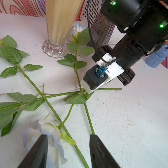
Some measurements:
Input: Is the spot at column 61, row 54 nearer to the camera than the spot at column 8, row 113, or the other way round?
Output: spot at column 8, row 113
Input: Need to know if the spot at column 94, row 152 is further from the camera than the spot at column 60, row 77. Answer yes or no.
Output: No
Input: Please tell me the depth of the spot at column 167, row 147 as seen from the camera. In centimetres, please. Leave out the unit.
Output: 30.6
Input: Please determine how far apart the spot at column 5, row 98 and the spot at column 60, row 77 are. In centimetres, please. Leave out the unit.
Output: 14.5
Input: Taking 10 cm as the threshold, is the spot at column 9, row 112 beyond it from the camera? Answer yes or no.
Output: Yes
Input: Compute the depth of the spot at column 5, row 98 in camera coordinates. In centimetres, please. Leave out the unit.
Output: 20.6
